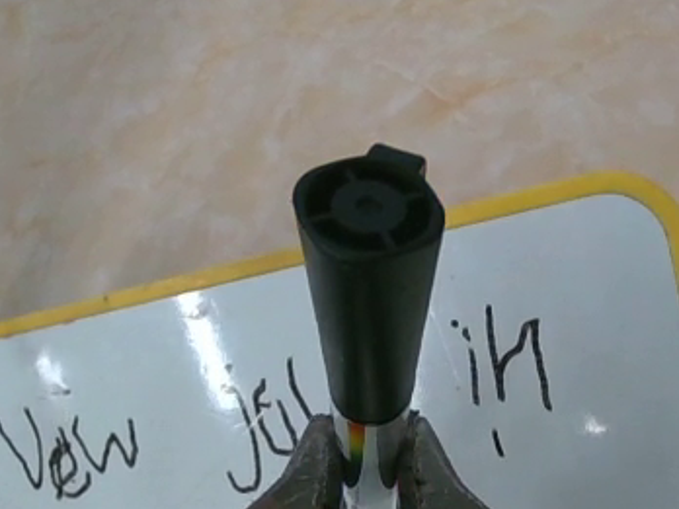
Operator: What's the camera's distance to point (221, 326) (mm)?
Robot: Roughly 238 mm from the viewpoint.
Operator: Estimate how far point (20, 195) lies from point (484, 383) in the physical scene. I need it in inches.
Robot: ~18.6 in
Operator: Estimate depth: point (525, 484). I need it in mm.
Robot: Its depth is about 207 mm.
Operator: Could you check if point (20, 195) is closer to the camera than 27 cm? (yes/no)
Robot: No.
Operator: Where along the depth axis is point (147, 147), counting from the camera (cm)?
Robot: That's 54.4 cm.
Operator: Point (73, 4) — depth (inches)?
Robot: Point (73, 4) sits about 27.3 in away.
